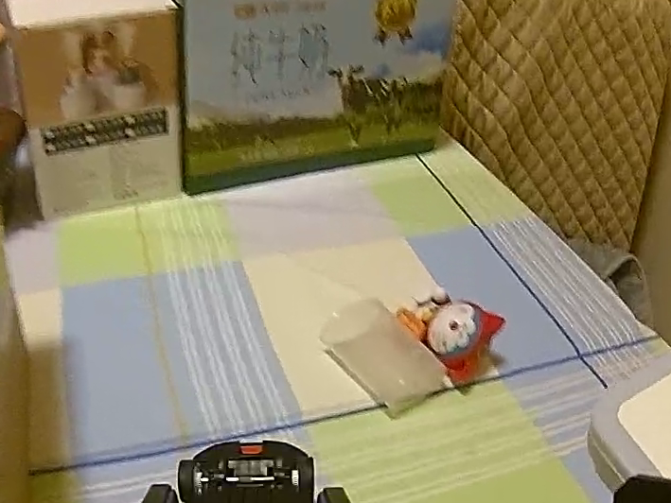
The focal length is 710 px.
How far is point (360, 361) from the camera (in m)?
0.465
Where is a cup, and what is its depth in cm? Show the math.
Pixel: (363, 335)
Endpoints: (339, 311), (423, 397)
Span in pixels = √((423 − 339)² + (397 − 311)²) = 120 px
Real span ≈ 8.1 cm
Depth = focal length × real span / span in pixels = 710 × 8.1 / 120 = 47.9 cm
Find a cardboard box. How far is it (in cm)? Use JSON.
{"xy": [311, 53], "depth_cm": 58.9}
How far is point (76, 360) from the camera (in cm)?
47.7
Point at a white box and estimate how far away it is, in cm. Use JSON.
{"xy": [96, 49], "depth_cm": 52.2}
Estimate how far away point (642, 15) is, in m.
0.777
